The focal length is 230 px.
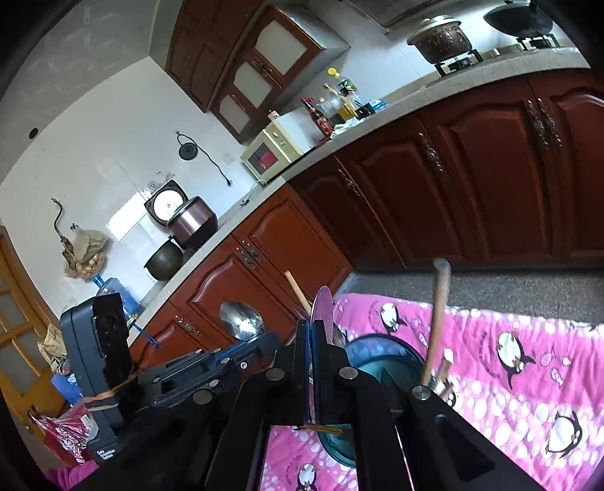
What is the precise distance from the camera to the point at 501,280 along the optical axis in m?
0.748

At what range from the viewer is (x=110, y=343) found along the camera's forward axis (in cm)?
10.3

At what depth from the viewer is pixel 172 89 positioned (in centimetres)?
125.8

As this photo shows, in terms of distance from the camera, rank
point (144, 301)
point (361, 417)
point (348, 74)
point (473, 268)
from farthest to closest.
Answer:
point (144, 301), point (348, 74), point (473, 268), point (361, 417)

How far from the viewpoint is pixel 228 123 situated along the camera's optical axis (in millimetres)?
1490

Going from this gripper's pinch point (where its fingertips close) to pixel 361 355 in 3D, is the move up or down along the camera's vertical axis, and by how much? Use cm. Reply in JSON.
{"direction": "down", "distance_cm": 5.1}

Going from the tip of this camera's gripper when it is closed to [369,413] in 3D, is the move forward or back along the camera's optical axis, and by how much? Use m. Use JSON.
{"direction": "back", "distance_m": 0.072}

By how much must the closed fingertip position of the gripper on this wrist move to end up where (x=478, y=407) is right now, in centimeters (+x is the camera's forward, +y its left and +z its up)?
(4.6, -20.0, -12.4)

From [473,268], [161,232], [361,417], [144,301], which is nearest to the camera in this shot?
[361,417]

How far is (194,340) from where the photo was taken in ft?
3.152

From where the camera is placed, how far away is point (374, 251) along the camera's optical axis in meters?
1.218

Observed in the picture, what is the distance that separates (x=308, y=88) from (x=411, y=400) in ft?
5.480

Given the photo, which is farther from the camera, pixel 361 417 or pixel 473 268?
pixel 473 268

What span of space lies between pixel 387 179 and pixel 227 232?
2.447ft

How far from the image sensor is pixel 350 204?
3.491 feet

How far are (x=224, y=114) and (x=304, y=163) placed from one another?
1.002m

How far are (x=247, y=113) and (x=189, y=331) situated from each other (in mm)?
1405

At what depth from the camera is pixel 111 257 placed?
45.48 inches

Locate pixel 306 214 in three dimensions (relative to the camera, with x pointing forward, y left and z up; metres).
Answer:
(1.278, -0.013, 0.301)

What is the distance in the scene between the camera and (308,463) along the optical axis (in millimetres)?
256

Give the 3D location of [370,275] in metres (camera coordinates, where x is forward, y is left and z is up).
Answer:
(1.421, -0.411, -0.045)

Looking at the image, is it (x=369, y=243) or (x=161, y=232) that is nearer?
(x=369, y=243)

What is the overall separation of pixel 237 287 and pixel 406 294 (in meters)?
0.845

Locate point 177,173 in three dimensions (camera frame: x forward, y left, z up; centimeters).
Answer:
(137.8, 89.6, 66.9)

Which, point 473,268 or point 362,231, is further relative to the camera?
point 362,231

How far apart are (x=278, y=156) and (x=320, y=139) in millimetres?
292

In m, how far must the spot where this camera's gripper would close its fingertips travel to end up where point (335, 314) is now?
0.333
